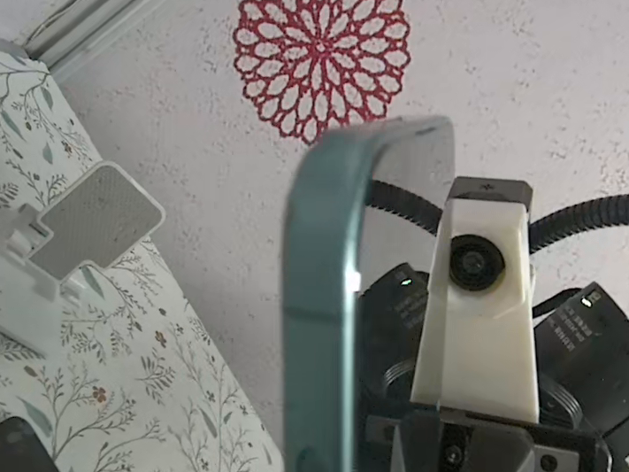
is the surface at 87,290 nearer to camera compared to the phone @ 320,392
No.
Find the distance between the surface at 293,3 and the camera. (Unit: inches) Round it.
Measured from the camera, the surface at 293,3 is 28 inches away.
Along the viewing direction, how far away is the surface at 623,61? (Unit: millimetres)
The depth of the surface at 623,61 is 656 millimetres.
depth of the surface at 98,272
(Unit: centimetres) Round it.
In this image, the depth of the surface at 98,272 is roughly 56 centimetres.
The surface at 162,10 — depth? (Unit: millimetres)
The depth of the surface at 162,10 is 737 millimetres.
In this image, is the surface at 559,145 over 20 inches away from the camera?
Yes.
